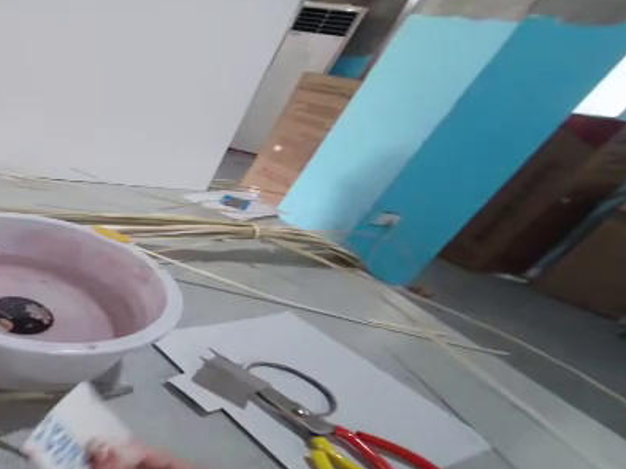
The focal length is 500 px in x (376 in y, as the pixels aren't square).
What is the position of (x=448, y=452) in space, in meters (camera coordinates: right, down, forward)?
(0.109, 0.269, 0.628)

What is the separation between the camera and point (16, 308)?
1.512 ft

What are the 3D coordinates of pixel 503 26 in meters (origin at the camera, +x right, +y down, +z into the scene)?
(0.638, -1.064, 2.646)

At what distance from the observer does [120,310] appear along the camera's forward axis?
52.7 centimetres

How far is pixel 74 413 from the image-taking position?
0.747 ft

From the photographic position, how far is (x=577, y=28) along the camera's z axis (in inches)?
109.05

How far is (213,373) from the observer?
0.539 meters

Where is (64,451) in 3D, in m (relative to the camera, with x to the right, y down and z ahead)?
(-0.098, 0.135, 0.217)

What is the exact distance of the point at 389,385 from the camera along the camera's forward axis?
68.7cm

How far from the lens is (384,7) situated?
731.8 cm

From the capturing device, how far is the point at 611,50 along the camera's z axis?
2.968m

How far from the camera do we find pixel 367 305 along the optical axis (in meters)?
0.880
